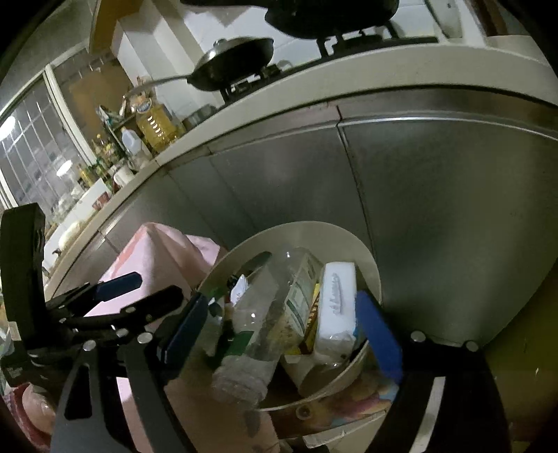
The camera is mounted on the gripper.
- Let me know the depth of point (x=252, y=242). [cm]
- Approximately 29.3 centimeters.
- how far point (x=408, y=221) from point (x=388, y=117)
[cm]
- My estimate is 16.4 centimeters.
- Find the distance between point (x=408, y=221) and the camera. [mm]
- Depth: 290 millimeters.
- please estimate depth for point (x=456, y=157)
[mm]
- That's 173 millimeters.
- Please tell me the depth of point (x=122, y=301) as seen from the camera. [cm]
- 26.4 centimeters, roughly.
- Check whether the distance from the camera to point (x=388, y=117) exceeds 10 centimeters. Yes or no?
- Yes
